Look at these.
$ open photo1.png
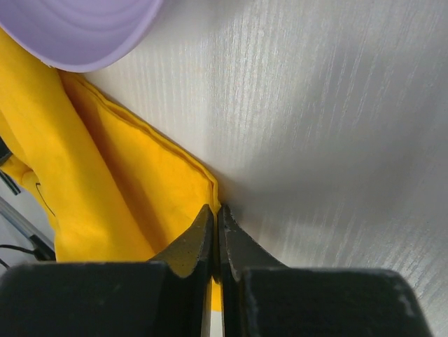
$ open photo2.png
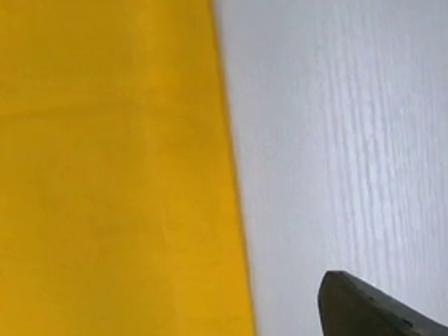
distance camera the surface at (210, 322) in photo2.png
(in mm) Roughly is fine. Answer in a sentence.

The range from the camera to the surface at (210, 322) in photo2.png is 356 mm.

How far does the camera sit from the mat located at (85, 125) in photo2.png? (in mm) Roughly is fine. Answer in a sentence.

The distance between the lens and the mat located at (85, 125) in photo2.png is 333 mm.

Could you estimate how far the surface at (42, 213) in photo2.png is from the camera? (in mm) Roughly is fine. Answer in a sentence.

The distance between the lens and the surface at (42, 213) in photo2.png is 344 mm.

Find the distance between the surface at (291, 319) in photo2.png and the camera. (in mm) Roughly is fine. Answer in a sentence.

Measured from the camera, the surface at (291, 319) in photo2.png is 356 mm away.

